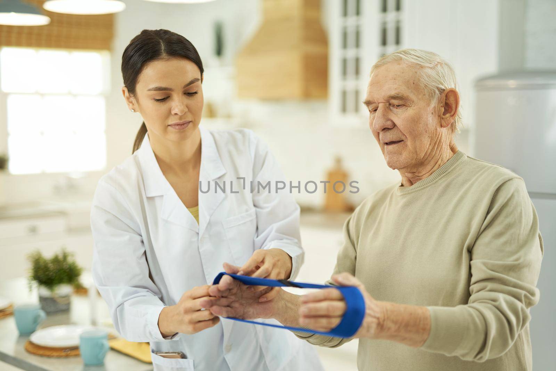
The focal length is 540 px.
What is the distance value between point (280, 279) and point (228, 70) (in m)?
4.04

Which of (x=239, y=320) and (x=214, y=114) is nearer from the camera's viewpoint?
(x=239, y=320)

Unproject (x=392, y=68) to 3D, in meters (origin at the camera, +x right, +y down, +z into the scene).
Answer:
(0.25, -0.25, 1.18)

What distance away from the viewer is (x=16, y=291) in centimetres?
263

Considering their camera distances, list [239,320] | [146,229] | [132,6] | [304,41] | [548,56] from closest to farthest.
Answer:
1. [239,320]
2. [146,229]
3. [548,56]
4. [304,41]
5. [132,6]

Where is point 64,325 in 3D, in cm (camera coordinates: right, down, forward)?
(-80, 53, 204)

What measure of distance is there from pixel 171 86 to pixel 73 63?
13.4ft

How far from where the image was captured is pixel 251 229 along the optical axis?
152 centimetres

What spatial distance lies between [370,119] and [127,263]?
2.25 feet

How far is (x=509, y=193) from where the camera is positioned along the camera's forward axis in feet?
3.55

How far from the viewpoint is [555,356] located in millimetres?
2850

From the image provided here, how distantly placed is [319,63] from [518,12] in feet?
4.87

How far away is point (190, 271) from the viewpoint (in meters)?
1.43

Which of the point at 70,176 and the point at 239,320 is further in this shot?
the point at 70,176

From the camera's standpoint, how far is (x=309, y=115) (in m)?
4.68

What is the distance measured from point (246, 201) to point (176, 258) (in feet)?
0.85

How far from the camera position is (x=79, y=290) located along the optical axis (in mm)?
2564

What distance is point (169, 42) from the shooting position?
131cm

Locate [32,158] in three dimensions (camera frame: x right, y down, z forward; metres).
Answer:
(-2.15, -0.24, 4.75)

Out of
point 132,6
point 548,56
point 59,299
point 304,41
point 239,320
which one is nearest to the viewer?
point 239,320

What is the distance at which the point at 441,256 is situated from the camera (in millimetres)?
1137

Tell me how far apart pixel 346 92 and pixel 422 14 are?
31.1 inches

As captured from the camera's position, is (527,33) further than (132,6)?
No
